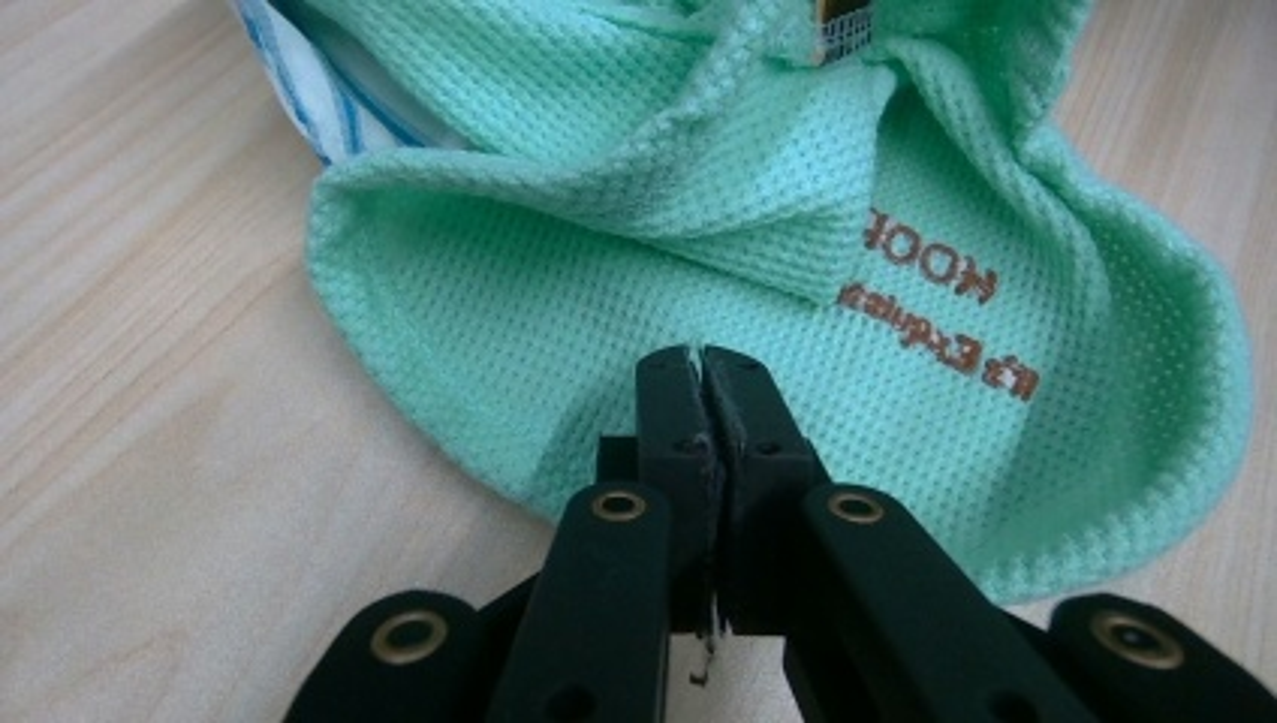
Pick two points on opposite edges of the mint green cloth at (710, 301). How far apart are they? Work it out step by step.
Physical span ≈ 13.3 cm
Edges: (323, 301), (1233, 301)
Span in pixels = 1233 - 323 = 910 px
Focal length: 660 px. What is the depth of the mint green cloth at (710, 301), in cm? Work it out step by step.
Distance from the camera = focal length * physical span / span in pixels = 660 * 13.3 / 910 = 9.6 cm
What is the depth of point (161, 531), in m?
0.102
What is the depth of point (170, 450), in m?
0.106
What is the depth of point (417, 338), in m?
0.097
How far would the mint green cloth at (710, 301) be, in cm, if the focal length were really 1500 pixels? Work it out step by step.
Distance from the camera = focal length * physical span / span in pixels = 1500 * 13.3 / 910 = 21.9 cm
